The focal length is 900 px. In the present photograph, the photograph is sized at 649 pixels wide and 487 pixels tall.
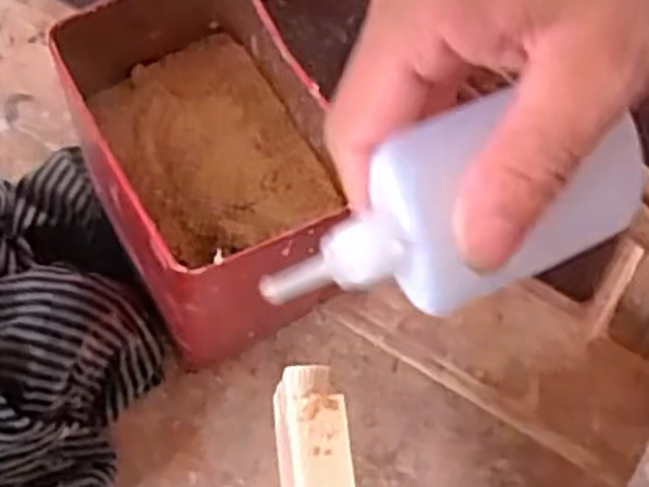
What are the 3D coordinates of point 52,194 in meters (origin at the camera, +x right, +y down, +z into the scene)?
(-0.131, -0.024, 0.424)

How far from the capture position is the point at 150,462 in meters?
0.418

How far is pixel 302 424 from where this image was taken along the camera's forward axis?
0.258 m

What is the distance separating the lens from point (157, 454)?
1.375ft

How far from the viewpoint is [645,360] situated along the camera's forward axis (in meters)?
0.452

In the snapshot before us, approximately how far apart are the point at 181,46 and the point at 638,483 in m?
0.268

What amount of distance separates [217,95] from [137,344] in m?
0.113

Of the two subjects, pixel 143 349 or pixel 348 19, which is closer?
pixel 143 349

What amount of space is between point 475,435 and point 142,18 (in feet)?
0.826

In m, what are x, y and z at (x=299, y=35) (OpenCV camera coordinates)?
(-0.014, -0.114, 0.493)

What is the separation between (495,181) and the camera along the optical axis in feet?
0.727

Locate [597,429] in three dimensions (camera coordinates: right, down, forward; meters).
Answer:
(0.130, 0.089, 0.453)

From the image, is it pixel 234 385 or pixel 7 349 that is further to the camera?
pixel 234 385

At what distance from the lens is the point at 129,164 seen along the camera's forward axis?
354mm

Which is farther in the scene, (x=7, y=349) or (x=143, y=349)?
(x=143, y=349)

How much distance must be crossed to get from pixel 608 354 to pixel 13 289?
28.5cm

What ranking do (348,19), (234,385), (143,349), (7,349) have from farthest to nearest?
(348,19)
(234,385)
(143,349)
(7,349)

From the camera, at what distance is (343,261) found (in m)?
0.227

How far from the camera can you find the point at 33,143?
460 mm

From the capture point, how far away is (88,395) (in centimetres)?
39.5

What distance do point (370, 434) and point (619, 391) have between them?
0.409ft

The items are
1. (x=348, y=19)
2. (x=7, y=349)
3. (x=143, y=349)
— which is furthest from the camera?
(x=348, y=19)

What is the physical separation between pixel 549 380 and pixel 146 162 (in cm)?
22.8
